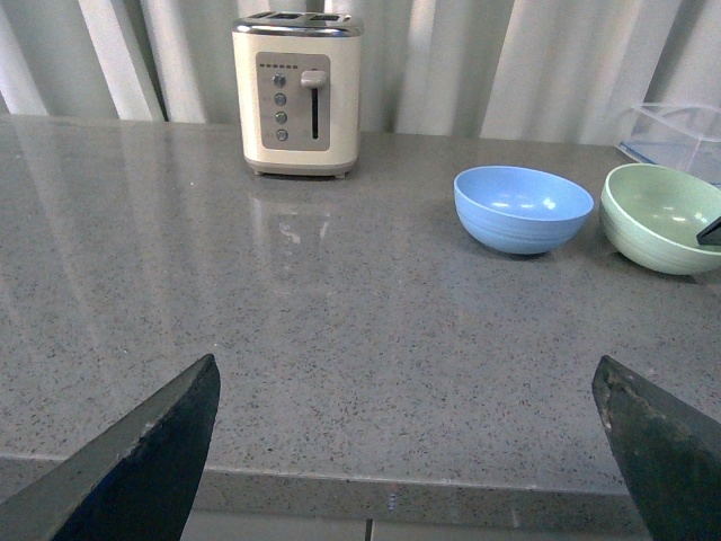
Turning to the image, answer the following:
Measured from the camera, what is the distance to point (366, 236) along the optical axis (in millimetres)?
469

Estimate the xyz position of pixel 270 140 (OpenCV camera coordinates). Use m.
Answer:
(-0.110, -0.168, 0.550)

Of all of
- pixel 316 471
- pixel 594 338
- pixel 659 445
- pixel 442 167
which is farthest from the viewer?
pixel 442 167

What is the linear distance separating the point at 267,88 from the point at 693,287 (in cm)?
48.2

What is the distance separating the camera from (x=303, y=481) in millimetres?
238

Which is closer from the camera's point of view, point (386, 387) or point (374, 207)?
point (386, 387)

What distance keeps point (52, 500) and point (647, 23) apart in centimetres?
88.4

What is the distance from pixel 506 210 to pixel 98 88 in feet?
2.473

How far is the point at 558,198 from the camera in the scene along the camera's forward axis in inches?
18.26

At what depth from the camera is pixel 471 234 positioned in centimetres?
44.4

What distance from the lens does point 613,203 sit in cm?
41.2

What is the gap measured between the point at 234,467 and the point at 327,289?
0.575 ft

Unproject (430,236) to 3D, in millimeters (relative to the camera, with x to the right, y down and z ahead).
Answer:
(74, -43, 473)

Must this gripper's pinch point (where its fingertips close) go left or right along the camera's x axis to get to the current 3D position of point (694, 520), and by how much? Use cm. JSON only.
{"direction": "right", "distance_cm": 4.7}

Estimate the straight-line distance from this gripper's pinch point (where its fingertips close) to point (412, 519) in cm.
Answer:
18.3

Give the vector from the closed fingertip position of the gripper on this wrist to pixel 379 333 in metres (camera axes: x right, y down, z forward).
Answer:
(0.005, 0.020, 0.235)

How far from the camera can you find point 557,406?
28.1 cm

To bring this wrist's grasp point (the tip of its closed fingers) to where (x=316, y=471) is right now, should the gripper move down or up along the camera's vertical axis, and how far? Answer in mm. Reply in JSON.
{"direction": "down", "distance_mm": 82}

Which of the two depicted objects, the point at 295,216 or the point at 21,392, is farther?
the point at 295,216

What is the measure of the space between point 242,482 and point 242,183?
42.8 centimetres

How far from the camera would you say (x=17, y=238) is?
44.6cm

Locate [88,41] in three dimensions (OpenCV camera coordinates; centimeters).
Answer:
(-46.0, -39.9, 75.3)

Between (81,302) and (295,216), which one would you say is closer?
(81,302)

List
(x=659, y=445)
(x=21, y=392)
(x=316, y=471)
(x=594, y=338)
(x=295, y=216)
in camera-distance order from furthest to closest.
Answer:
(x=295, y=216), (x=594, y=338), (x=21, y=392), (x=316, y=471), (x=659, y=445)

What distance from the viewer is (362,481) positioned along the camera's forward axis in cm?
23.6

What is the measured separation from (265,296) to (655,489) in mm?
318

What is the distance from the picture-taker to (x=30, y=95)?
80.8 centimetres
